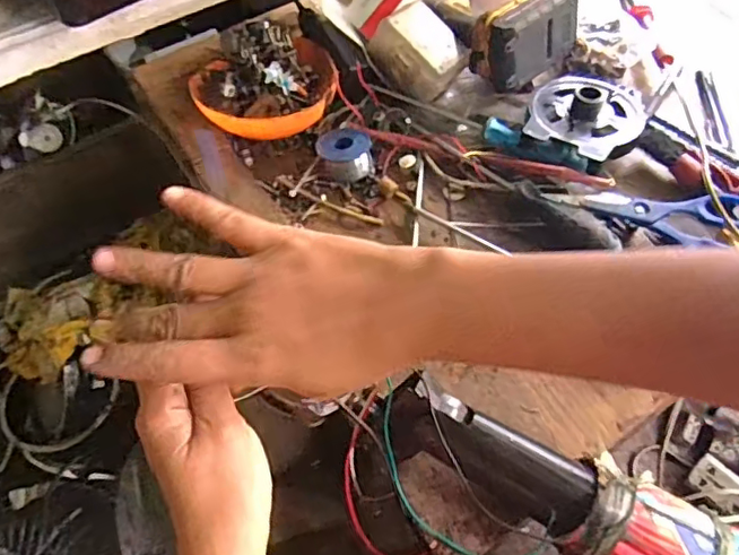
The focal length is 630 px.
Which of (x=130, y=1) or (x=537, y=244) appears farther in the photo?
(x=130, y=1)

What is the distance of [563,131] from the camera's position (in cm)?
59.9

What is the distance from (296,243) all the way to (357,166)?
1.090 ft

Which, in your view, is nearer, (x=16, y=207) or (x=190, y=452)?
(x=190, y=452)

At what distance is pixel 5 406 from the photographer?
69.9cm

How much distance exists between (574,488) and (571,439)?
2.60 inches

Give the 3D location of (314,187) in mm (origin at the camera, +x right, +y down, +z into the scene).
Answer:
(-54, -92, 638)

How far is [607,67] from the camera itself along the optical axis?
667mm

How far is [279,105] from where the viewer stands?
636 mm

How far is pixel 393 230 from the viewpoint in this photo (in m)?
0.613

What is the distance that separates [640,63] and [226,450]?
627 mm

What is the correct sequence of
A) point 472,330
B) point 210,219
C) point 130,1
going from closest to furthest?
point 472,330, point 210,219, point 130,1

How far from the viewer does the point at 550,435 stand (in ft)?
1.670

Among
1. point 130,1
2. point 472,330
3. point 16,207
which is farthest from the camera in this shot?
point 16,207

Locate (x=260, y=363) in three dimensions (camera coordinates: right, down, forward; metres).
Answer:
(-0.050, 0.039, 0.305)

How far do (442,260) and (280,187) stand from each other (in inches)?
14.77

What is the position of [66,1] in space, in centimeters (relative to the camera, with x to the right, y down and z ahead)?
(-28.6, -26.2, 60.4)

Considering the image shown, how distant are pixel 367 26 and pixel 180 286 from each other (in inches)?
17.56

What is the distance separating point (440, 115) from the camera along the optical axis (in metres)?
0.655

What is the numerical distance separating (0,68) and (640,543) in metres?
0.725

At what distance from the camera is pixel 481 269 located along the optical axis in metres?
0.284

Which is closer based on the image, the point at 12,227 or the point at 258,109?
the point at 258,109

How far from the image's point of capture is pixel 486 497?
45.0 centimetres
